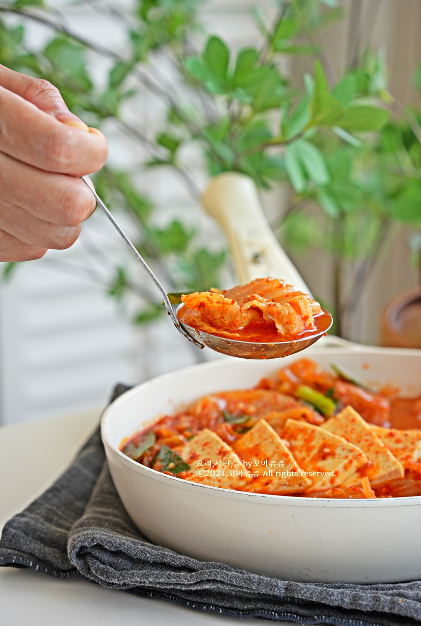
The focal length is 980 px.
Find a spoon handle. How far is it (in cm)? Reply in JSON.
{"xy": [143, 265], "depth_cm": 44.6}
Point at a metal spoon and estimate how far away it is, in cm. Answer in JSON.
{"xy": [214, 339], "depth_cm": 47.5}
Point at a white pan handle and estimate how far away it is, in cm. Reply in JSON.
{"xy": [248, 230], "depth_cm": 63.4}
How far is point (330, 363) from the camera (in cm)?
64.7
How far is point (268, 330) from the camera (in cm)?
48.4
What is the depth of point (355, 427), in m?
0.524
